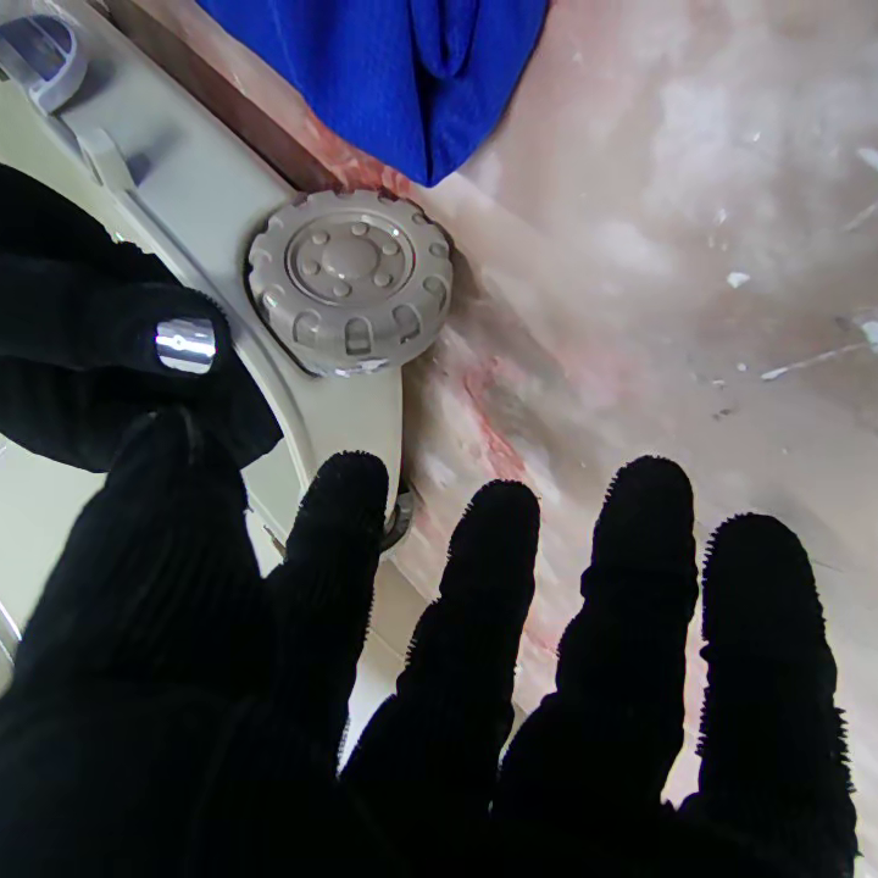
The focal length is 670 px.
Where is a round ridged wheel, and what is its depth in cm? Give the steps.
Location: (349, 281)
Endpoints: (247, 286), (453, 280)
Apparent size = sqrt((453 - 247)^2 + (286 - 280)^2) = 206 px
Actual size: about 5.6 cm
Distance from the camera = focal length * actual size / apparent size = 670 * 5.6 / 206 = 18.2 cm
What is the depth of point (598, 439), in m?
0.194
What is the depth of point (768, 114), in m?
0.107
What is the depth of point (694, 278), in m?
0.136
